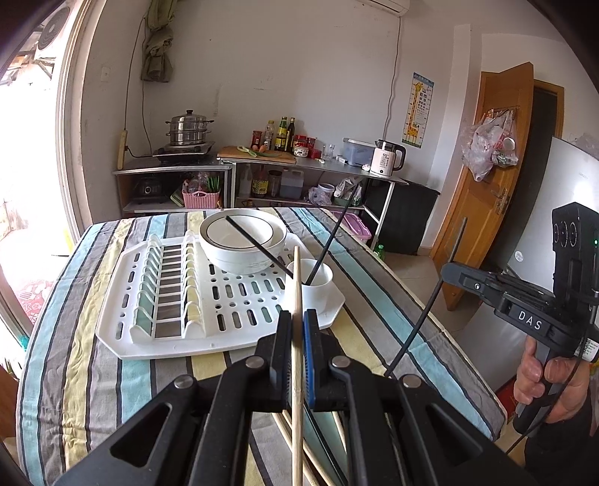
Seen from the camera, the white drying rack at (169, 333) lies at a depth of 0.27 m.
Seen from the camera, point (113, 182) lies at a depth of 0.97 m.
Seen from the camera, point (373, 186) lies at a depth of 1.68 m.
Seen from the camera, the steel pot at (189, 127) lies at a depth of 1.08 m.
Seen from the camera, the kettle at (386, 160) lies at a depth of 1.27 m.
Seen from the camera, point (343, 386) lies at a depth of 0.07 m.
